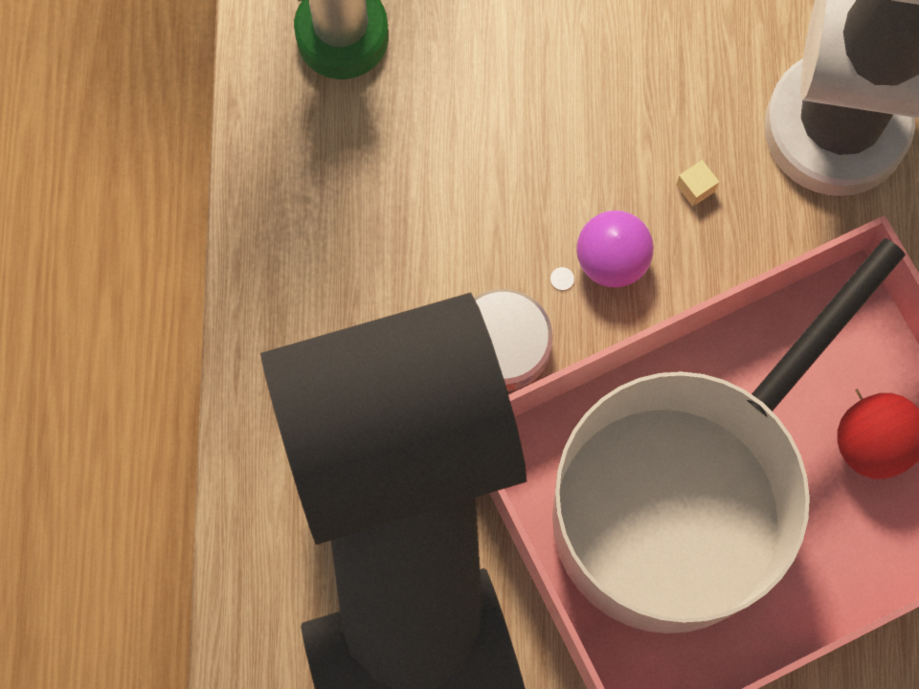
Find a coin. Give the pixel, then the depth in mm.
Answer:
[562,278], 1564 mm

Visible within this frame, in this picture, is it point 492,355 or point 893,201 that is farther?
point 893,201

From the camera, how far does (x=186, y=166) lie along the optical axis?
2387 millimetres

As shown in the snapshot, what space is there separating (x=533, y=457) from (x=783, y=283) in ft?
0.87

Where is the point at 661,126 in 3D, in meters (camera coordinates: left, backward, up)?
(-0.182, -1.603, 0.197)

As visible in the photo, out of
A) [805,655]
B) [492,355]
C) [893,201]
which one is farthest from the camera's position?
[893,201]

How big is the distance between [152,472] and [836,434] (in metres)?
1.04

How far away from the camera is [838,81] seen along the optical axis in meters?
1.40

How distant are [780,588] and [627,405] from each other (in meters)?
0.20

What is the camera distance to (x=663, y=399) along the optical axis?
1493mm

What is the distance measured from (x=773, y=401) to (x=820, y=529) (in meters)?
0.15

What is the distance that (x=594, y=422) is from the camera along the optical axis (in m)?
1.47

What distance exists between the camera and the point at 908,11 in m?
1.22

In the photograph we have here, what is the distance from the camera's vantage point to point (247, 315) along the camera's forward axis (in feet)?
5.11

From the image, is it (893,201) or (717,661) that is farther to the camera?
(893,201)

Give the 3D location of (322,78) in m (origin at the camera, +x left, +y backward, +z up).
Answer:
(0.125, -1.615, 0.242)

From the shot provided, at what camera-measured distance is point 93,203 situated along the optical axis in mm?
2374

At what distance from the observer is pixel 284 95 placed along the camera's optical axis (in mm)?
1611

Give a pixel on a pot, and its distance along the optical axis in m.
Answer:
[693, 484], 1.511 m
